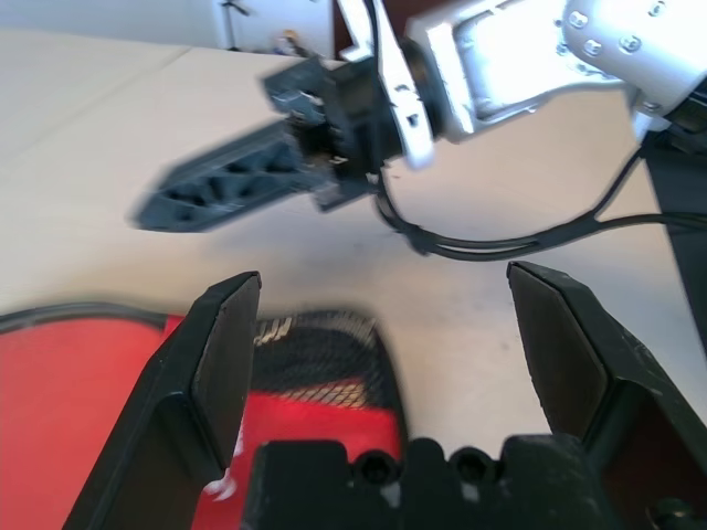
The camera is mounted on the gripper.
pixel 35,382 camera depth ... 0.217m
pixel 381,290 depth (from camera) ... 0.292m
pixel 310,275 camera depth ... 0.300m
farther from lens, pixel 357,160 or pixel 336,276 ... pixel 336,276
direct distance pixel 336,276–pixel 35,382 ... 0.177m
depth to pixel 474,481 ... 0.062m
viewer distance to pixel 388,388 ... 0.216m
